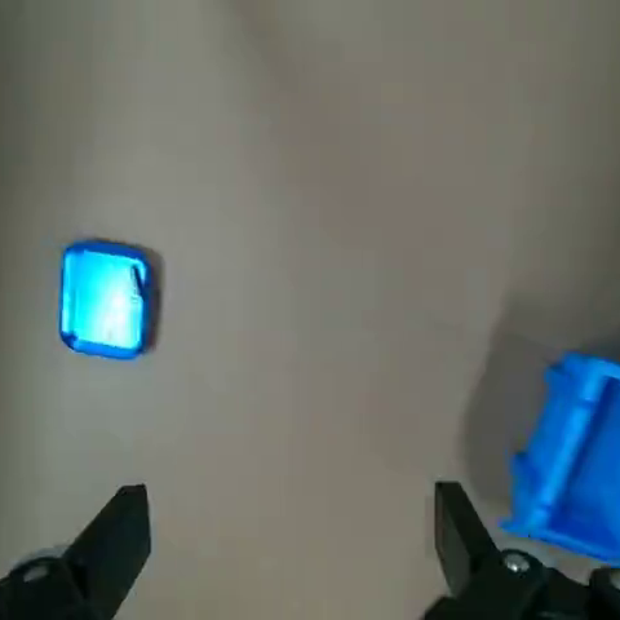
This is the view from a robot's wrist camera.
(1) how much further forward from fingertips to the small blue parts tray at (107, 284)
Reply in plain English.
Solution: Counting only the direction the gripper points, the small blue parts tray at (107, 284) is ahead of the jaw tips by 327 mm.
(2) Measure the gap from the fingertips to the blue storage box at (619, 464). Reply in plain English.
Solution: The blue storage box at (619, 464) lies roughly 408 mm from the fingertips.
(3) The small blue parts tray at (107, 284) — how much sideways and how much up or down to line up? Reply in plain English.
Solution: To center the small blue parts tray at (107, 284) on the tool axis, the gripper moves 198 mm left and 43 mm up.
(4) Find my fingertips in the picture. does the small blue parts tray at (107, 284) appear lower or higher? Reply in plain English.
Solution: In the picture, the small blue parts tray at (107, 284) appears higher than the fingertips.
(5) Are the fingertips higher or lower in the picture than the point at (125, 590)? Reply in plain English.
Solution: In the picture, the fingertips appear higher than the point at (125, 590).
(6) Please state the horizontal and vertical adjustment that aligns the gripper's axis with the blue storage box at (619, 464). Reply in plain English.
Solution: To center the blue storage box at (619, 464) on the tool axis, the gripper moves 273 mm right and 115 mm down.
